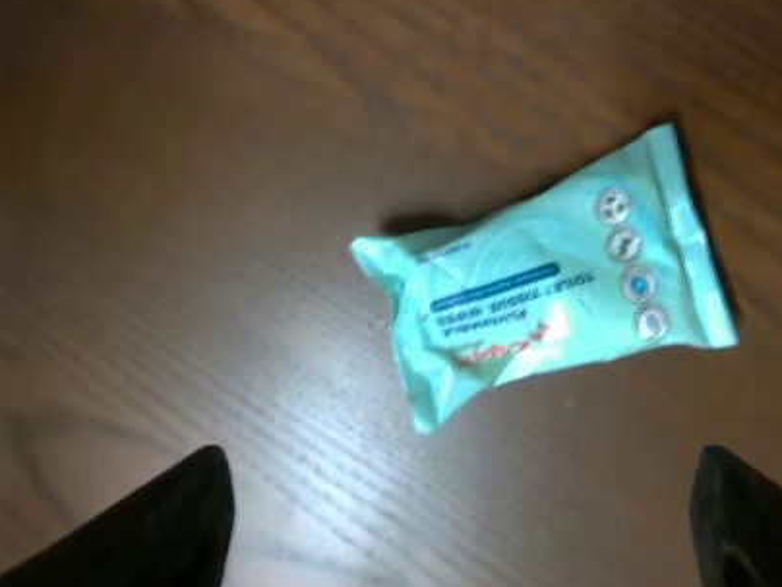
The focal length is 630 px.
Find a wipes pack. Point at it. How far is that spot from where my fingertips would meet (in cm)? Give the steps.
Where the fingertips would meet: at (453, 503), depth ≈ 9.5 cm
Wipes pack: at (562, 285), depth ≈ 23.7 cm
Ahead = object depth − fingertip depth = 23.7 − 9.5 = 14.2 cm
Right of the fingertips ≈ 4.1 cm
Down from the fingertips ≈ -3.0 cm
Straight-line distance = √(ahead² + right² + down²) = √(14.2² + 4.1² + (-3.0)²) = 15.1 cm
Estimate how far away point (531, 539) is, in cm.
27.5
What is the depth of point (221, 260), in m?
0.282
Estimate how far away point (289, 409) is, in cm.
28.5
